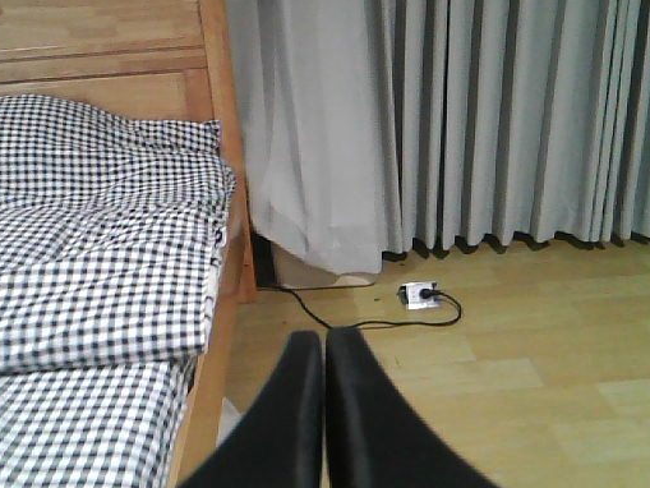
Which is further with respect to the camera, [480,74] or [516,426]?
[480,74]

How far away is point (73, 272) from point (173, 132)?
2.563 ft

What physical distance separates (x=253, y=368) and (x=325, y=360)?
160.1 cm

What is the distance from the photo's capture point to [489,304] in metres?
1.893

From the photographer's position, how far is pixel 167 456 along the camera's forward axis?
0.809m

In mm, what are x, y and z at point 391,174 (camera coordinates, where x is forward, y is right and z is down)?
(2020, 213, -222)

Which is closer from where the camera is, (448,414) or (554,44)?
(448,414)

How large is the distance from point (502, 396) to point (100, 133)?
1.170 meters

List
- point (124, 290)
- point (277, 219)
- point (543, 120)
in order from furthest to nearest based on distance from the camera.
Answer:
point (543, 120) > point (277, 219) > point (124, 290)

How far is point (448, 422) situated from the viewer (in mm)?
1461

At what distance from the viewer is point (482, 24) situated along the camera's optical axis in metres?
1.871

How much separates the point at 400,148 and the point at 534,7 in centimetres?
56.6

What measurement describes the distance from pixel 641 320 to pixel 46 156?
160.7cm

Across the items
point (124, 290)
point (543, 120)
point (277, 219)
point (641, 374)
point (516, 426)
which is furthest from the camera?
point (543, 120)

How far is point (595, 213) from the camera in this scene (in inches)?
82.73

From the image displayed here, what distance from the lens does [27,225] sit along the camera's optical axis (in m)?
1.147

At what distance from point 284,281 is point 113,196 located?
72.7 centimetres

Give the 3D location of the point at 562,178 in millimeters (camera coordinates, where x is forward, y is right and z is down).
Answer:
(2093, 780, -217)

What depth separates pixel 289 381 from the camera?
0.319 feet

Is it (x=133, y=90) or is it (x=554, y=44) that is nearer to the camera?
(x=133, y=90)

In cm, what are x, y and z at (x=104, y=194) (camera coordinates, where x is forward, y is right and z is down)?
(143.0, -49.8, -11.1)

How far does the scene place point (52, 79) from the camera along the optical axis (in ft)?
5.406

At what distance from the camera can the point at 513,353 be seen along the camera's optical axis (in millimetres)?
1676
